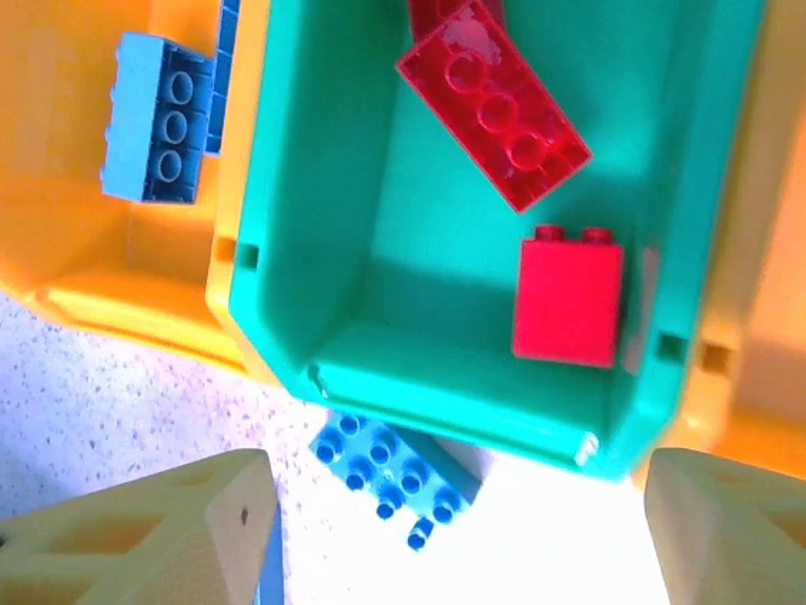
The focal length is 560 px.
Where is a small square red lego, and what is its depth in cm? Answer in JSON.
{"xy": [569, 280], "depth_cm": 17.6}
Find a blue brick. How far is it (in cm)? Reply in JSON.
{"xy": [160, 92], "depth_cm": 21.8}
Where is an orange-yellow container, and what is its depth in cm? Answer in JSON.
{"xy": [94, 261], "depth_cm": 24.3}
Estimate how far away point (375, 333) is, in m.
0.219
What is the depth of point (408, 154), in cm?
21.9
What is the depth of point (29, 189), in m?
0.210
